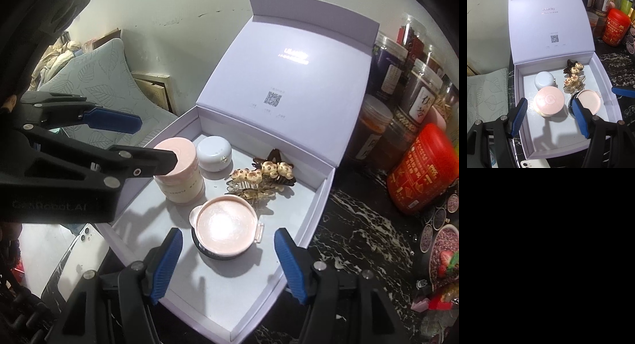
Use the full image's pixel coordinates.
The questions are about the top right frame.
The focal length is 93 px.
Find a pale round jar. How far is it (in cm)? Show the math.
Location: (543, 79)
Edge pixels: (534, 83), (553, 76)
Apparent span = sqrt((553 - 534)^2 + (83 - 76)^2) = 20 px
True span: about 4.8 cm
Distance = focal length * true span / apparent span = 93 * 4.8 / 20 = 22.3 cm
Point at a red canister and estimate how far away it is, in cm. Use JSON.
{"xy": [615, 27], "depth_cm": 25.3}
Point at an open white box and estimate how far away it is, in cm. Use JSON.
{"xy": [613, 98], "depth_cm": 18.2}
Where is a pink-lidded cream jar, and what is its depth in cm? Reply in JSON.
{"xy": [548, 101], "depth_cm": 15.2}
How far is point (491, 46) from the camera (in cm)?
45.7
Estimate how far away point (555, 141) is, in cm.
18.2
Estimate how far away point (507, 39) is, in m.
0.448
